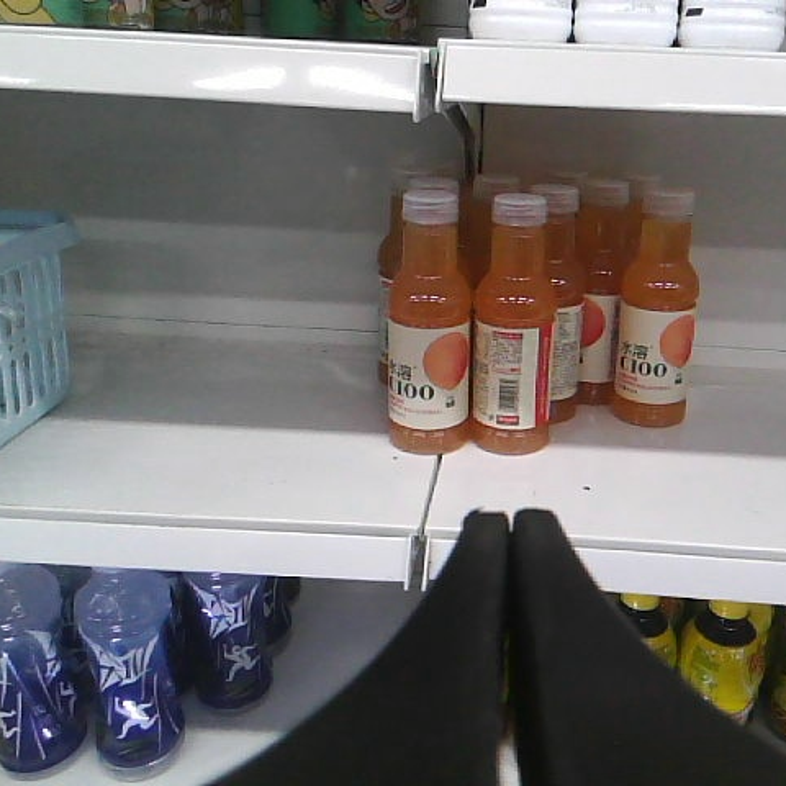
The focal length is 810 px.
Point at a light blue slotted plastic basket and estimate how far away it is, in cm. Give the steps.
Position in the image: (27, 347)
Edge pixels: (31, 213), (31, 423)
Size in the image = 423 − 213 = 210 px
Actual size ≈ 17.0 cm
Distance = focal length × actual size ÷ size in the image = 810 × 17.0 ÷ 210 = 65.6 cm
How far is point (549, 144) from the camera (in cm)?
78.3
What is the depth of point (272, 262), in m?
0.828
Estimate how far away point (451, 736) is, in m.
0.064
